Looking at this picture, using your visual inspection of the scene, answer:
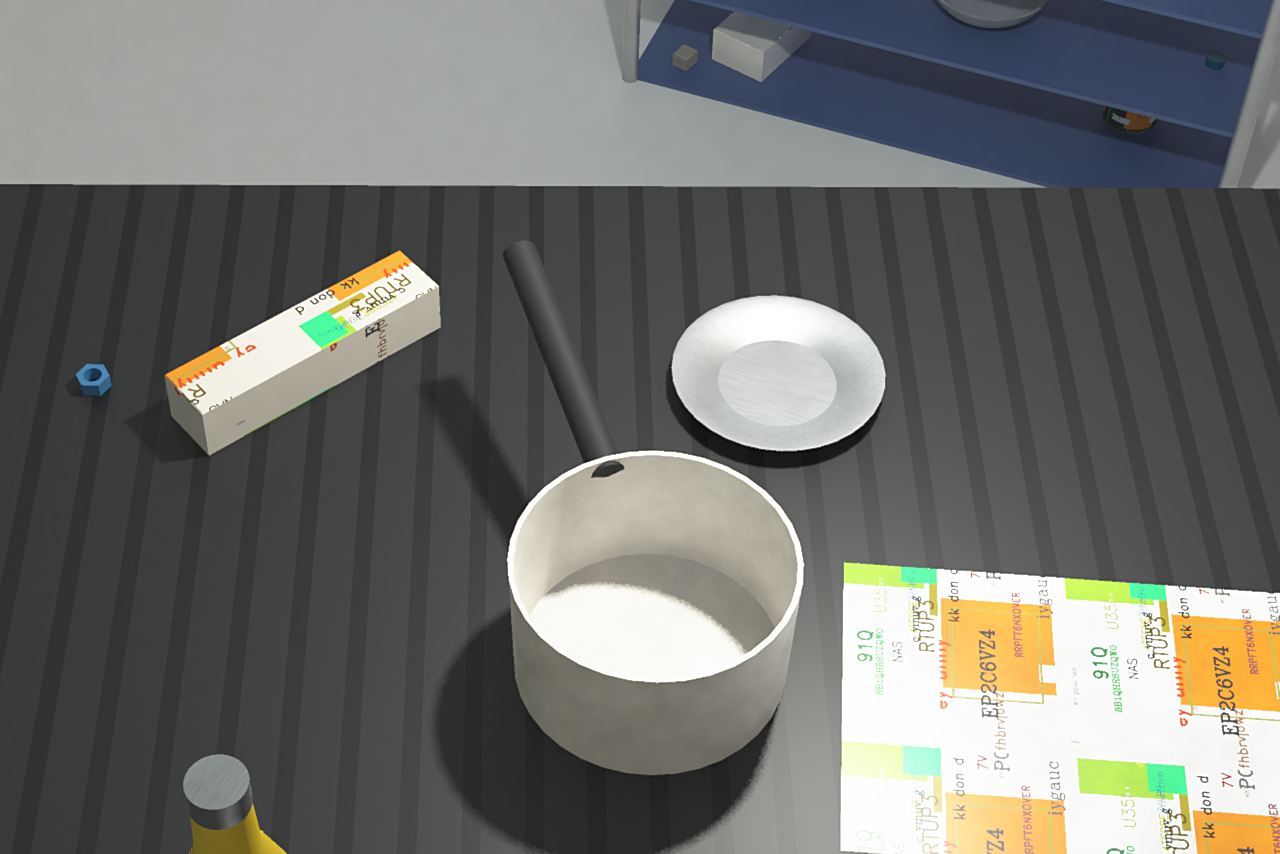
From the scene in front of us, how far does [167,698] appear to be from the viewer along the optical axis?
1373 mm

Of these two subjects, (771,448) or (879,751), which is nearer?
(879,751)

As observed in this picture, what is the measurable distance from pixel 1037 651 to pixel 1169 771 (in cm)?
10.9

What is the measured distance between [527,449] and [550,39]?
1.495m

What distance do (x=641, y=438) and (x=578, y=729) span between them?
0.256 meters

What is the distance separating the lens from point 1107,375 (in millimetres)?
1574

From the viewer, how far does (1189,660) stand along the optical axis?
141.4 centimetres

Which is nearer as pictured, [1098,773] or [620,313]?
[1098,773]

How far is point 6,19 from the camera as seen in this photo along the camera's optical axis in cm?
291.6

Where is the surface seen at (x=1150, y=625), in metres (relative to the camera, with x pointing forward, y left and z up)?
(1.431, -0.315, -0.123)

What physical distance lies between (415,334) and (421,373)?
31mm

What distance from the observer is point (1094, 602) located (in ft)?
4.730

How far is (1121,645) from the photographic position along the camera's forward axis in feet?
4.658

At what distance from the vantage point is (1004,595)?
1443 mm

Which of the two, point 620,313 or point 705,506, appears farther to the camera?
point 620,313

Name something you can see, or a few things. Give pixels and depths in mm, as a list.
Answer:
- nut (93,374): 1541 mm
- plate (778,373): 1561 mm

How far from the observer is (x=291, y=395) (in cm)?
152.1

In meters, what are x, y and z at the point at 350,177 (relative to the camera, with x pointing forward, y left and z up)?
(2.737, 0.342, 0.295)
